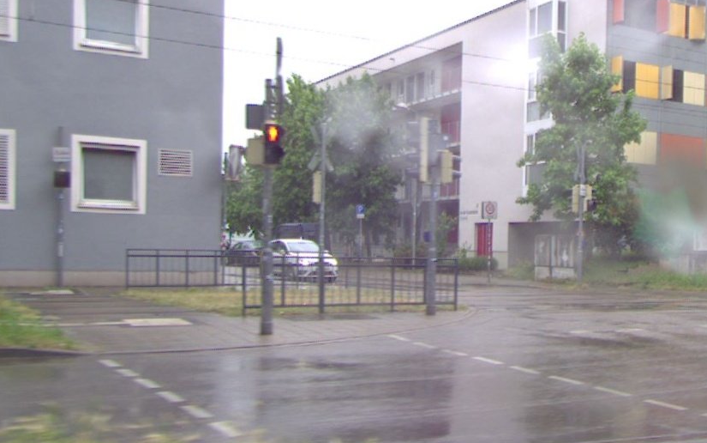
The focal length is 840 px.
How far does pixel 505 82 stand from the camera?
4102cm

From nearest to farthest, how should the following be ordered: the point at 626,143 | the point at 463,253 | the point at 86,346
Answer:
the point at 86,346, the point at 626,143, the point at 463,253

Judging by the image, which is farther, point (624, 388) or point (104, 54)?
point (104, 54)

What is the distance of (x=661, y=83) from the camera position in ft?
117

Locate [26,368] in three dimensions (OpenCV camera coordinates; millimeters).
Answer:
(-3765, 1654, 10247)

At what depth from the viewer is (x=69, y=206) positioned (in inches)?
851

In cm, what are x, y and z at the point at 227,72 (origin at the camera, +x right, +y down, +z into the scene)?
(-333, -383, 2338)

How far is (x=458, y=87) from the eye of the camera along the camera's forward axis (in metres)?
44.9

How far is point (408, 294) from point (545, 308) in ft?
11.2

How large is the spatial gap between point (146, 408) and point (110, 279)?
11.0 feet

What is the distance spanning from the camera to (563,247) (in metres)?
29.2

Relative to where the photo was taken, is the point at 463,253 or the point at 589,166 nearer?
the point at 589,166

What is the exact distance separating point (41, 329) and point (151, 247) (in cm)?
1045

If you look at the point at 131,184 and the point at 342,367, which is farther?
the point at 131,184

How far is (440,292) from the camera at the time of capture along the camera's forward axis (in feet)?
60.5

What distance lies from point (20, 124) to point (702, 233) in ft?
75.8

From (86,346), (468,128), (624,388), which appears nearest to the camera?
(624,388)

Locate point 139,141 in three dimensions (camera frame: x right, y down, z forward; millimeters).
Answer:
(-5396, -1945, 22370)

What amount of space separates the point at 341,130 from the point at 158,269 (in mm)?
23801

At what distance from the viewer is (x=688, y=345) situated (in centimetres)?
1095

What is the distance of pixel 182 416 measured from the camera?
22497 millimetres

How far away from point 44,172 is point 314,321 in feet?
37.1

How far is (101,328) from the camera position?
1175 centimetres
